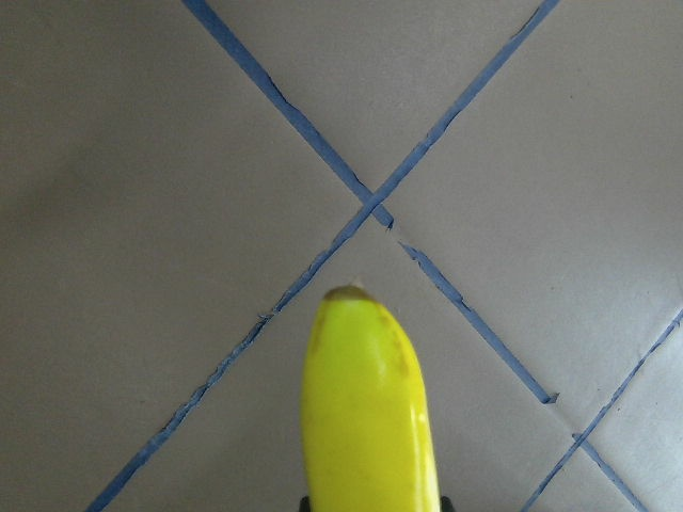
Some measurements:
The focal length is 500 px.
1. Camera distance of pixel [592, 240]? Answer in a sentence.
Pixel [592, 240] appears at a camera distance of 46.7 centimetres.
2. Checking: how far is pixel [638, 185] from my camera right now? Answer in a sentence.
The distance between the lens and pixel [638, 185] is 47.2 centimetres.
3. Give the depth of pixel [648, 470] relative to the camera. Answer in a sentence.
The image puts pixel [648, 470] at a depth of 63.4 centimetres.
4. At what distance from the camera does pixel [245, 308] appear? Answer in a sentence.
Pixel [245, 308] lies at roughly 33.7 centimetres from the camera.
5. Pixel [316, 157] — depth? Answer in a sentence.
The image puts pixel [316, 157] at a depth of 32.9 centimetres.
6. Please compute the straight-line distance between pixel [241, 219] and pixel [245, 308]. Answer in a sentence.
The estimated distance from pixel [245, 308] to pixel [241, 219] is 6.2 centimetres.
